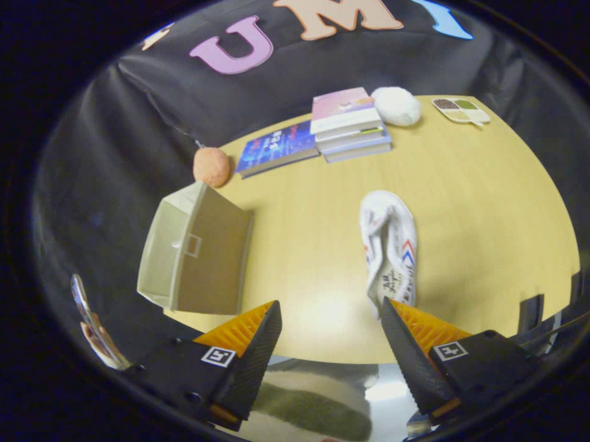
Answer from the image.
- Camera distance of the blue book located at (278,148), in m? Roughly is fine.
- 0.54 m
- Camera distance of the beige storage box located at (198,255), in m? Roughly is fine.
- 0.34 m
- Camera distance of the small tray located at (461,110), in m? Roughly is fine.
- 0.34 m
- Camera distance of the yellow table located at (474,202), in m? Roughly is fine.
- 0.26 m
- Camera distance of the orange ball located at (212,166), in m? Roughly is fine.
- 0.60 m
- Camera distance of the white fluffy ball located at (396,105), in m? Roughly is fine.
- 0.36 m
